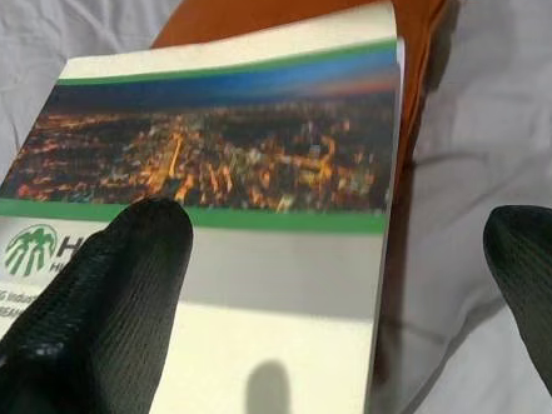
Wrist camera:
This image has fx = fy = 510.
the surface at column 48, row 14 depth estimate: 66.1 centimeters
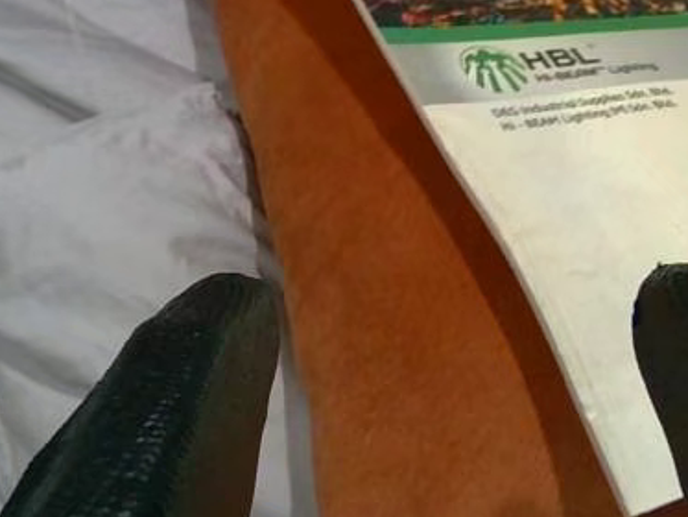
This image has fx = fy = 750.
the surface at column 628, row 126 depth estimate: 26.3 centimeters
